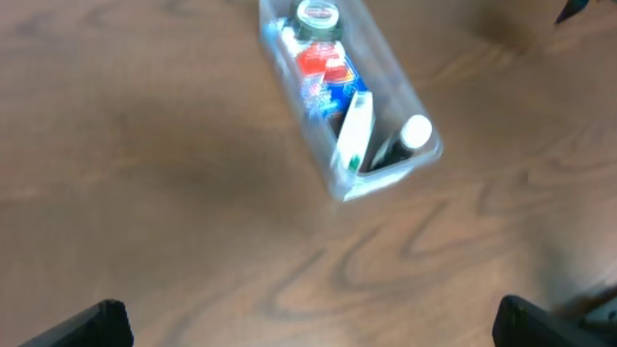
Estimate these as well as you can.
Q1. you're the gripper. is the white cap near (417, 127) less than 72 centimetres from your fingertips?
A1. yes

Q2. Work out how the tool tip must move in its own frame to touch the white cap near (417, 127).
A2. right by 12.9 centimetres, then down by 6.6 centimetres, then forward by 34.9 centimetres

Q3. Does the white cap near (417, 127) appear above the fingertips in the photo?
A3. yes

